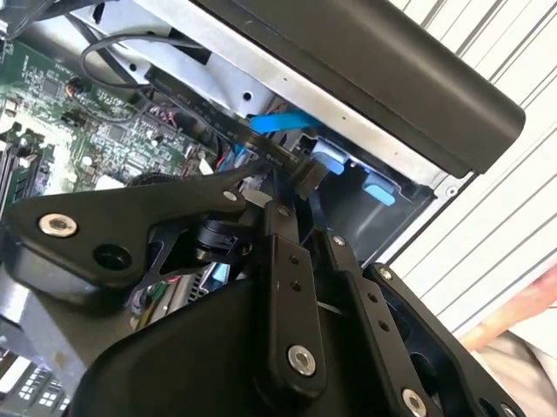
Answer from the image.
Input: Which is nearer to us in this shot, point column 267, row 312 or point column 408, row 53?
Output: point column 267, row 312
Input: depth from camera for point column 333, row 61
Give it in millimetres. No need to be exact.
Output: 129
Input: How far off is point column 535, row 253 from whoever took this picture? Give it in millimetres. No need to be exact.
Output: 375
Input: How far does point column 41, row 202 sit from point column 267, row 312? Give it in millimetres. No need to be exact.
Output: 53
Input: I need to know if point column 41, row 202 is closer than 35 millimetres to the camera.
Output: no
Input: Between point column 333, row 61 and point column 408, row 53, what's the distance? Give it in millimetres. No need to be exact.
Output: 29
Input: I want to know how far point column 407, row 359 is from the camera. Give it in millimetres. No need to be exact.
Output: 79
Input: Report the depth value at point column 407, row 98. Give it in millimetres. No need to be exact.
Output: 136
